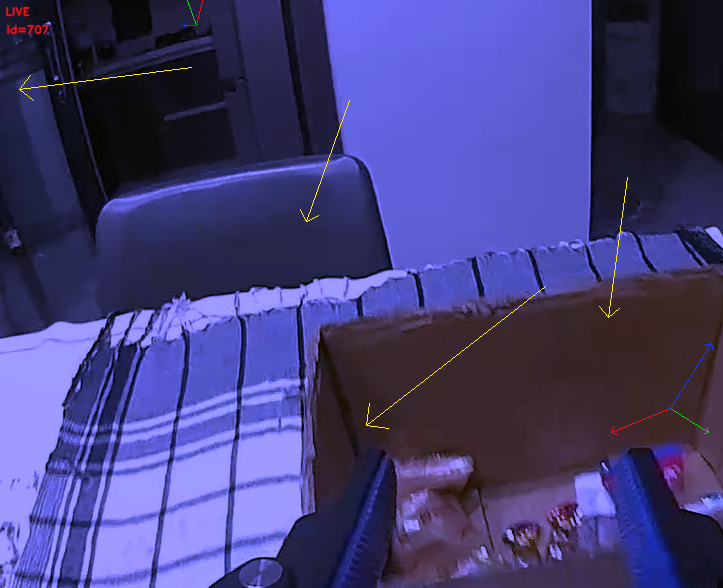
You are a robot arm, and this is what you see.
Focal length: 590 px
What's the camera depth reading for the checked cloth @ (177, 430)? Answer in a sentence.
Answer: In this image, the depth of the checked cloth @ (177, 430) is roughly 0.48 meters.
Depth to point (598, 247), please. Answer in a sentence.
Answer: The photo places point (598, 247) at a depth of 0.59 meters.
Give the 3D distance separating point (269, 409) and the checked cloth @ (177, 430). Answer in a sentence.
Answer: The estimated distance from the checked cloth @ (177, 430) to point (269, 409) is 0.09 meters.
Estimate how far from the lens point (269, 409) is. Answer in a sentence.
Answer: The camera sees point (269, 409) at a depth of 0.48 meters.
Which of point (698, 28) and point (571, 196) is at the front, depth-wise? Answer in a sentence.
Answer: Between point (698, 28) and point (571, 196), the one closer to the camera is point (571, 196).
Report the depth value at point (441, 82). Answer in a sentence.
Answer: The distance from the camera to point (441, 82) is 1.25 meters.
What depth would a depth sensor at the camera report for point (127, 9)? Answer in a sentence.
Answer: Point (127, 9) is at a depth of 3.19 meters.
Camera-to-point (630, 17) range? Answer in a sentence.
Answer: The camera sees point (630, 17) at a depth of 2.92 meters.
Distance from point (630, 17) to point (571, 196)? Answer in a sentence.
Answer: The vector from point (571, 196) to point (630, 17) has a length of 2.29 meters.
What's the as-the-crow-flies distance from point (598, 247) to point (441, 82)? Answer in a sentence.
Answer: The real-world distance between point (598, 247) and point (441, 82) is approximately 0.79 meters.
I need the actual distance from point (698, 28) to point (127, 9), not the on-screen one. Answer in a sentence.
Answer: The direct distance between point (698, 28) and point (127, 9) works out to 3.29 meters.
